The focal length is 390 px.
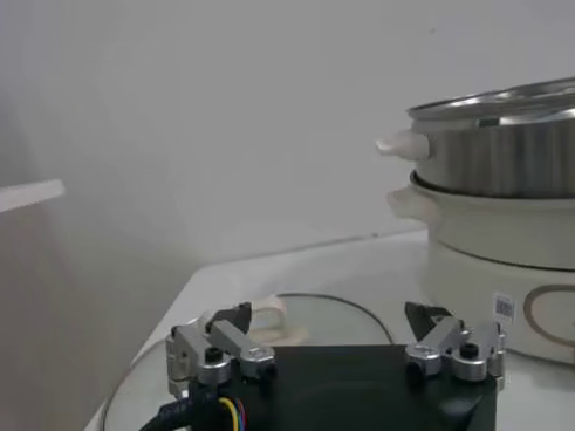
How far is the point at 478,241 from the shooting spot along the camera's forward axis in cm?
32.4

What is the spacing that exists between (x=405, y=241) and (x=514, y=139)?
390 millimetres

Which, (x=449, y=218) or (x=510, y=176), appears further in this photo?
(x=449, y=218)

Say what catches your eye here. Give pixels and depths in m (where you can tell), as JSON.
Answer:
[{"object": "shiny round steel steamer pot", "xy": [552, 146], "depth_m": 0.256}, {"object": "round glass lid", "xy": [317, 307]}]

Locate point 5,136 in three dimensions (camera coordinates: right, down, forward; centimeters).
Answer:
(-48.6, -13.6, 68.8)

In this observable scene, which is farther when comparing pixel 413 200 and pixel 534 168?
pixel 413 200

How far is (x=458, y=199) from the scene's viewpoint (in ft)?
1.052

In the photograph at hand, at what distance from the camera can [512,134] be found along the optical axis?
271 millimetres

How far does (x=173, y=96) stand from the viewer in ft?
2.146

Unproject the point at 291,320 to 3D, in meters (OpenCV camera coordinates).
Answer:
(0.005, 0.128, 0.468)

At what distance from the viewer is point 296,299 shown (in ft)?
1.704

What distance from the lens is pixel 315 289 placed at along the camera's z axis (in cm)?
54.0

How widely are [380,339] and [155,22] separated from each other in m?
0.581

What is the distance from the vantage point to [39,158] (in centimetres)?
69.5

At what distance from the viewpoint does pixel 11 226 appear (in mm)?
730

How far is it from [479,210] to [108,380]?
80.8 centimetres

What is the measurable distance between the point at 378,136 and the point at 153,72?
389 millimetres

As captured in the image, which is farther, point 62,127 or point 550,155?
point 62,127
